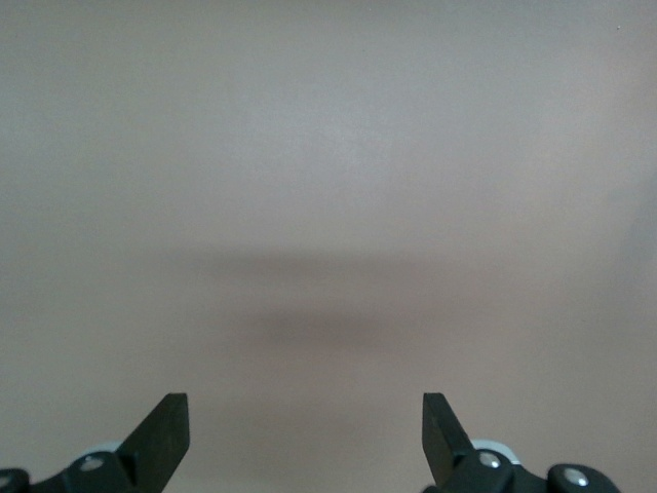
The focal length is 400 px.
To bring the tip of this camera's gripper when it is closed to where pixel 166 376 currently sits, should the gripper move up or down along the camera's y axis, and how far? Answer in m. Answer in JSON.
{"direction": "down", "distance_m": 0.111}

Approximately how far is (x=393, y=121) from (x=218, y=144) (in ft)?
0.708

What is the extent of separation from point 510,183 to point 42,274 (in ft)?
2.026

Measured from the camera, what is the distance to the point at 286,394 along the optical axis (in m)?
0.552

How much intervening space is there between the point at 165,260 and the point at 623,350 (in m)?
0.628

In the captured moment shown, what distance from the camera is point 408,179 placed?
0.500m

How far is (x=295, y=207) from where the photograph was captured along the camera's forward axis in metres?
0.508

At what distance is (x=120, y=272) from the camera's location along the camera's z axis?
52.0 centimetres

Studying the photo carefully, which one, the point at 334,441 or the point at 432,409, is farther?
the point at 334,441

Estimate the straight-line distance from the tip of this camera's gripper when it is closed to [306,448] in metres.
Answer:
0.458

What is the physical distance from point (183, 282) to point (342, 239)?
217 millimetres

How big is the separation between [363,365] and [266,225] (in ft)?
0.757

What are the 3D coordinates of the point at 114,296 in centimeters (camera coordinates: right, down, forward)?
(-28.9, 6.0, 52.7)

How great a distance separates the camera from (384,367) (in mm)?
545

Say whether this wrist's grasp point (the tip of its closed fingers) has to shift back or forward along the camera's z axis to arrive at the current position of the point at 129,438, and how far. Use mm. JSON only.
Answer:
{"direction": "back", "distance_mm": 46}

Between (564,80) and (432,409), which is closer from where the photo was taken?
(432,409)

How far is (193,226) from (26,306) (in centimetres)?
25.5

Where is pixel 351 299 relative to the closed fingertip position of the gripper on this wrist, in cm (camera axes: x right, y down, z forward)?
(3.7, 0.2, 36.7)

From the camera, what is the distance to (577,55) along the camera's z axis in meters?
0.465

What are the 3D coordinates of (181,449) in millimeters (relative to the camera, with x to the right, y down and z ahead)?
(-54, 72, 143)

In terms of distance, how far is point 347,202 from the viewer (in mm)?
507

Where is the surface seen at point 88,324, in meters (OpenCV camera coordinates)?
(-0.328, 0.099, 0.534)

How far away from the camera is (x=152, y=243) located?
0.513 metres

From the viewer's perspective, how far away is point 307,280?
0.527 metres

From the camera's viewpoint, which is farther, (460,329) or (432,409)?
(460,329)
